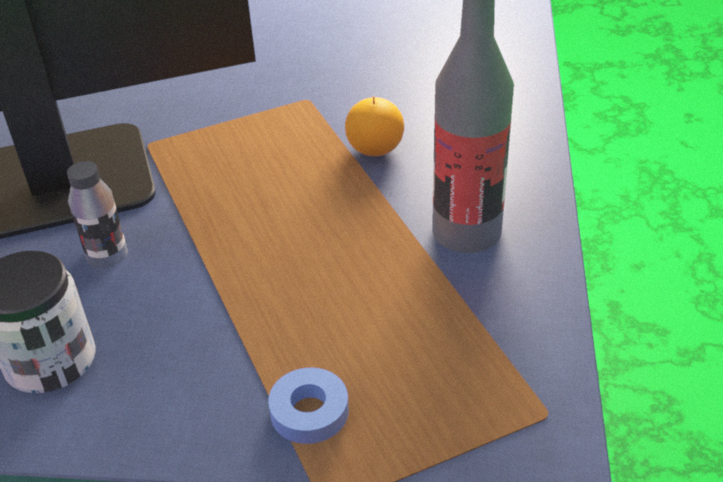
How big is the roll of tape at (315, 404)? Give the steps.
True size ~ 6.9 cm
Edge pixels: (269, 412), (347, 399)
Size in pixels = sqrt((347 - 269)**2 + (412 - 399)**2) = 79 px
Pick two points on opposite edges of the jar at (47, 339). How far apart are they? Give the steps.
True size ~ 12.8 cm
Edge pixels: (47, 253), (47, 391)
Size in pixels = 391 - 253 = 138 px
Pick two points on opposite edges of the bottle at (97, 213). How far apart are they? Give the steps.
True size ~ 4.4 cm
Edge pixels: (73, 220), (115, 208)
Size in pixels = sqrt((115 - 73)**2 + (220 - 208)**2) = 44 px
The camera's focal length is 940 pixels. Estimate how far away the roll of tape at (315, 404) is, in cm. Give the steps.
Depth = focal length * true size / size in pixels = 940 * 6.9 / 79 = 82.1 cm
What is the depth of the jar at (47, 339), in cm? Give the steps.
Depth = focal length * true size / size in pixels = 940 * 12.8 / 138 = 87.2 cm
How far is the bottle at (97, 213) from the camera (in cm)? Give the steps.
Depth = focal length * true size / size in pixels = 940 * 4.4 / 44 = 94.0 cm
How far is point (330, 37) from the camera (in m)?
1.348
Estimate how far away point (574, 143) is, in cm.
222.4
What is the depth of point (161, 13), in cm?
101.8
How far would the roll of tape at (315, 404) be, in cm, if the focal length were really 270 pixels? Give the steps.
Depth = focal length * true size / size in pixels = 270 * 6.9 / 79 = 23.6 cm
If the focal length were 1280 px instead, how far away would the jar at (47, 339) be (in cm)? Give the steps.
Depth = focal length * true size / size in pixels = 1280 * 12.8 / 138 = 118.7 cm
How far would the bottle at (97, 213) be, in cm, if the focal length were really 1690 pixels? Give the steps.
Depth = focal length * true size / size in pixels = 1690 * 4.4 / 44 = 169.0 cm
